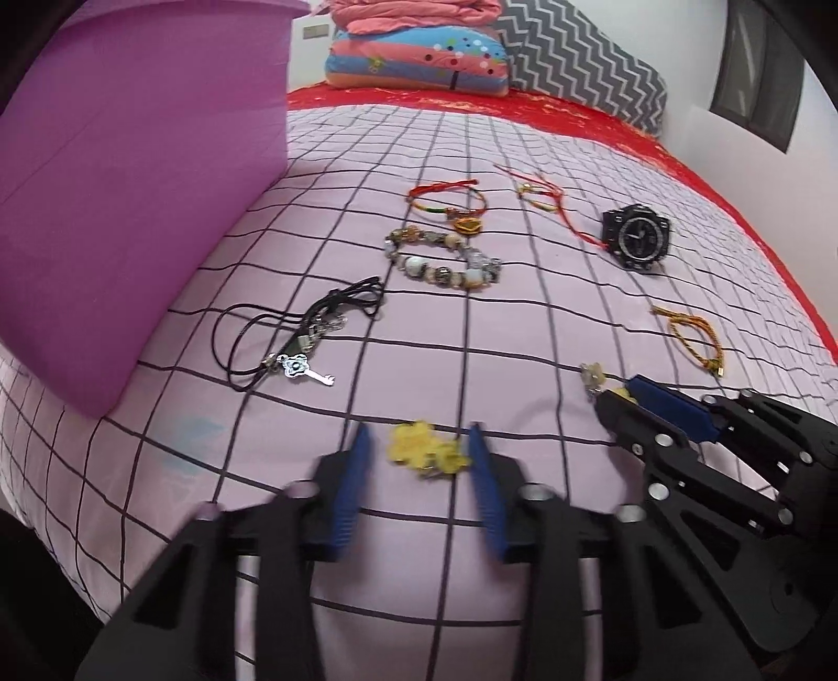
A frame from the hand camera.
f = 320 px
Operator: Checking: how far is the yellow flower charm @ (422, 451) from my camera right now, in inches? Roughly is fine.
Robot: 5 inches
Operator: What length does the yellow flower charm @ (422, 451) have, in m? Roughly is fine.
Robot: 0.03 metres
